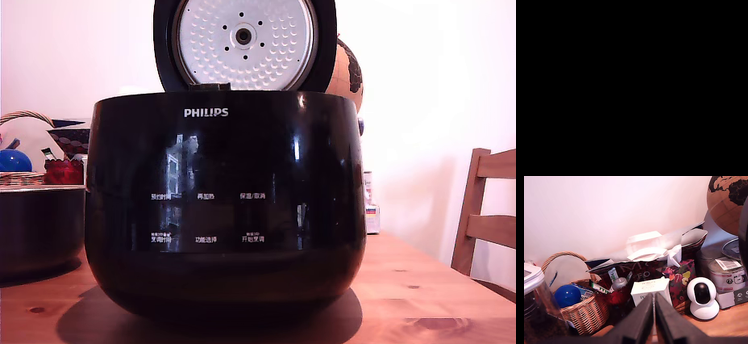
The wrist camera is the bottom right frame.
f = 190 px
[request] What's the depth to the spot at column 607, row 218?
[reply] 0.695m.
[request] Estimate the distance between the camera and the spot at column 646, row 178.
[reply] 0.639m.
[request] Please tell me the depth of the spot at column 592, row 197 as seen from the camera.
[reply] 0.665m.
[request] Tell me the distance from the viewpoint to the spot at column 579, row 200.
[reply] 0.671m.
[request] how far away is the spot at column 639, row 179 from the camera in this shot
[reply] 0.640m.
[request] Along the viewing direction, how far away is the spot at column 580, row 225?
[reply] 0.705m.
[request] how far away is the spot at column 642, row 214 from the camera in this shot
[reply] 0.688m.
